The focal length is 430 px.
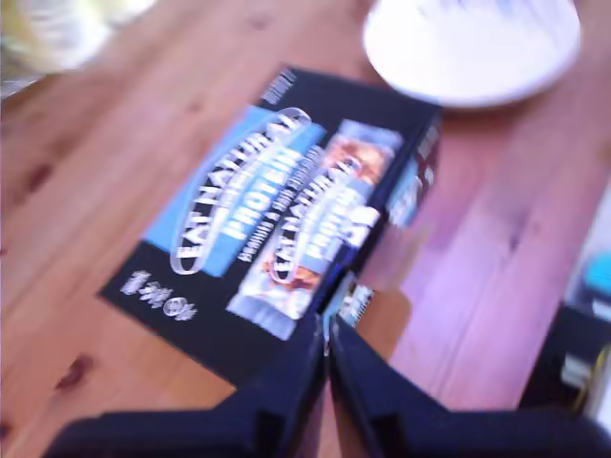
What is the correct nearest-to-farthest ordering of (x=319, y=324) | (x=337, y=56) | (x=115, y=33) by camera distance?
(x=319, y=324)
(x=337, y=56)
(x=115, y=33)

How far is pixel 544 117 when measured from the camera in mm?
395

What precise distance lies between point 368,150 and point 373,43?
0.207m

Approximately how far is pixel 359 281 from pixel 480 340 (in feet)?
0.347

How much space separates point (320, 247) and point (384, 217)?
0.052 metres

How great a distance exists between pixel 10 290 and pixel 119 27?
0.390 metres

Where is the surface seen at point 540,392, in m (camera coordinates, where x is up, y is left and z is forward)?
(-0.107, -0.155, 0.294)

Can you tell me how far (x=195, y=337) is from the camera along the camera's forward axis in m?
0.265

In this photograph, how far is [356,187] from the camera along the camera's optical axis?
29.1 centimetres

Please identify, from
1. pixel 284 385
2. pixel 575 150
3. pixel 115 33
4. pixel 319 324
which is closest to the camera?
pixel 284 385

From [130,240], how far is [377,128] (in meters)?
0.271

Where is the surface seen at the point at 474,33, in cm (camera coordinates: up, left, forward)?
(21.1, -17.0, 45.7)

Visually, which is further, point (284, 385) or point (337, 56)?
point (337, 56)

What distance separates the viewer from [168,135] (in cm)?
49.0

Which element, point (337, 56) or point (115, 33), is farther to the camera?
point (115, 33)

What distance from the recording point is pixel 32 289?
0.431 m

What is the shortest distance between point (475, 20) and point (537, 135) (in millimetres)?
163

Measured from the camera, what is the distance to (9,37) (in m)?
0.527

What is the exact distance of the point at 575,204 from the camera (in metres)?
0.350

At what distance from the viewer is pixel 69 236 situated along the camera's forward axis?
17.81 inches

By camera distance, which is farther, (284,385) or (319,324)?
(319,324)

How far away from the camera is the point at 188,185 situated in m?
0.327

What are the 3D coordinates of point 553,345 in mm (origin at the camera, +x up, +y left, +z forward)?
(-78, -170, 305)
